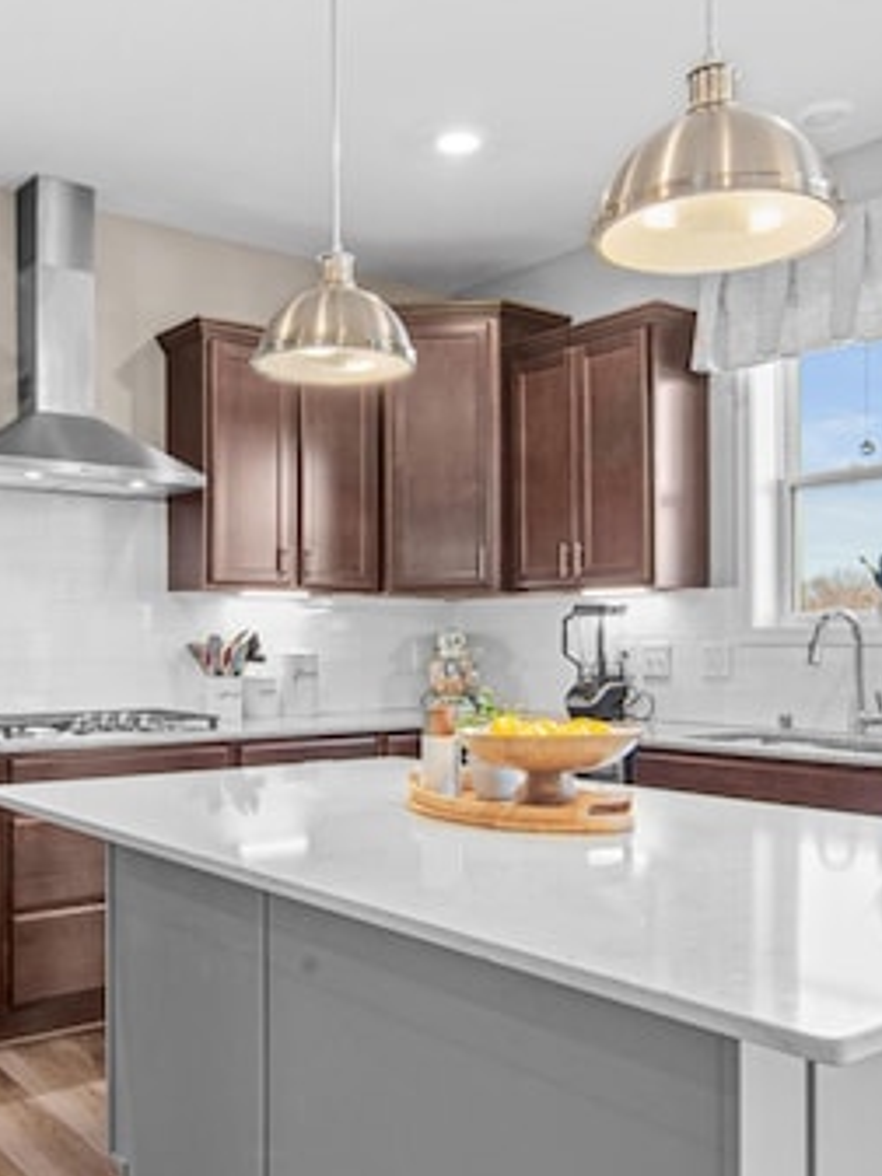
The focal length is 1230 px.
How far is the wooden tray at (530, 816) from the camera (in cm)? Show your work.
Opposite edges: (405, 802), (631, 815)
Physical span ≈ 37.6 cm
Span in the image = √((631 − 405)² + (815 − 802)²) = 226 px
Depth = focal length × physical span ÷ span in the image = 1230 × 37.6 ÷ 226 = 204.6 cm
